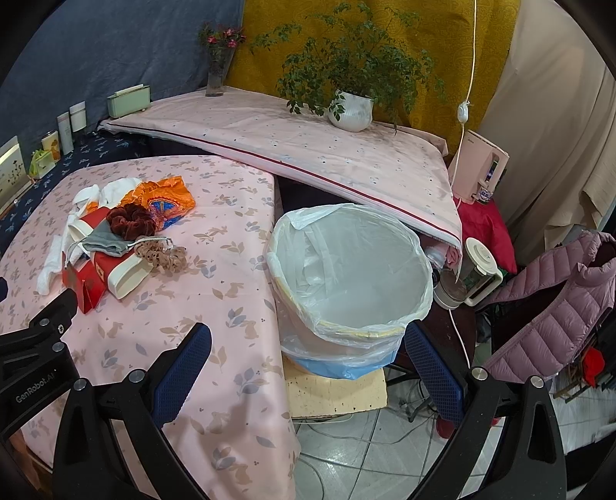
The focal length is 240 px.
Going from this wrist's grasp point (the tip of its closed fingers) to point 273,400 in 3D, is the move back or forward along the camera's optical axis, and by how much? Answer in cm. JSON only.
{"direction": "forward", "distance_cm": 7.3}

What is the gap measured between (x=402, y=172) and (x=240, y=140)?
16.62 inches

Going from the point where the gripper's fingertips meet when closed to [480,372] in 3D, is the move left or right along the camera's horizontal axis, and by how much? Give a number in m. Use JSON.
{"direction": "right", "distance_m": 0.061}

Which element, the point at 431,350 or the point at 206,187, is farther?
the point at 206,187

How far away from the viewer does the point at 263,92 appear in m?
1.048

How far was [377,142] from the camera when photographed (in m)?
0.721

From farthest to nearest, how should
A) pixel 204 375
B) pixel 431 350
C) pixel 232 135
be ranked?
pixel 232 135 → pixel 204 375 → pixel 431 350

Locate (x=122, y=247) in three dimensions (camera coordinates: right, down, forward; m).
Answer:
(-0.229, -0.013, 0.226)

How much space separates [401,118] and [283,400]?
1.072 m

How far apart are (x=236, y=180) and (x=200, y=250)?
7.88 inches

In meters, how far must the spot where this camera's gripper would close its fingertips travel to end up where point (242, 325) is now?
0.147

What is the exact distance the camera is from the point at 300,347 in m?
0.296

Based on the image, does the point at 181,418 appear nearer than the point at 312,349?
Yes

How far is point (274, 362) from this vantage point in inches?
9.21

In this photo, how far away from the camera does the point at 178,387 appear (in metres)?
0.071

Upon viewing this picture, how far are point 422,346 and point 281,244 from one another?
0.274 meters

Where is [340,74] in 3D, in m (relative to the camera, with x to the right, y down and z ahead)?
(0.110, -0.663, 0.668)

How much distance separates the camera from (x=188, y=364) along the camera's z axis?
82 mm

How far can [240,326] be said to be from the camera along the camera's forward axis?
24.9 cm

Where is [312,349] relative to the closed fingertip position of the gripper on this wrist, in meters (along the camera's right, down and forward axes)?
(0.003, 0.078, 0.157)

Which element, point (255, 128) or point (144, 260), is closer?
point (144, 260)

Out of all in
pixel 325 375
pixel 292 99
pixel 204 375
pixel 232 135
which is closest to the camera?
pixel 204 375

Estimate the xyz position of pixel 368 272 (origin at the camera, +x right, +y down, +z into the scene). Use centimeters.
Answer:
(12.1, 2.9, 47.8)

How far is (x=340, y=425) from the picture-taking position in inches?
30.68

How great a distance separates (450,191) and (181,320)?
2.232 ft

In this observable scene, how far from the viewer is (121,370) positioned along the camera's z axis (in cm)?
17.6

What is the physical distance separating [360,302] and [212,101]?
3.433 ft
